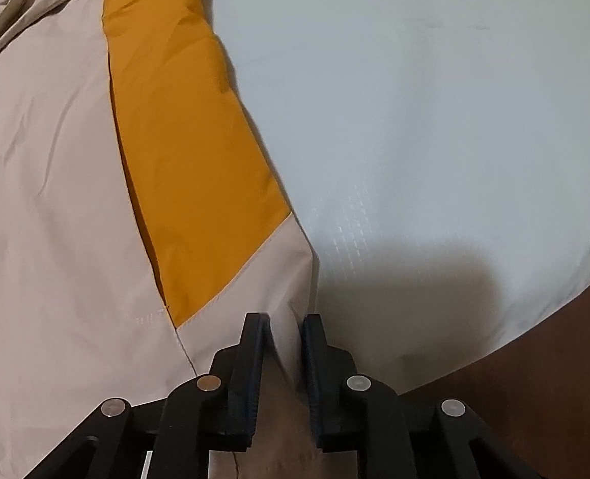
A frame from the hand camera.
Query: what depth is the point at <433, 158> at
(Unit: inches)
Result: 5.7
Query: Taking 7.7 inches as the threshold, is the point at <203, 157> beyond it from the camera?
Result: No.
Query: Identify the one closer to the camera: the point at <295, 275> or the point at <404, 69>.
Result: point at <295, 275>
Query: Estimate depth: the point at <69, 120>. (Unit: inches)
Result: 5.8
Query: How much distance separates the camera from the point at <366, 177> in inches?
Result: 5.6
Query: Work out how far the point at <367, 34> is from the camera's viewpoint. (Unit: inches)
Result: 6.3
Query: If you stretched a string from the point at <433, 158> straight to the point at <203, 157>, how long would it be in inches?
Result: 4.4
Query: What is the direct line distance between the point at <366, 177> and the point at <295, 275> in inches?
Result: 2.2
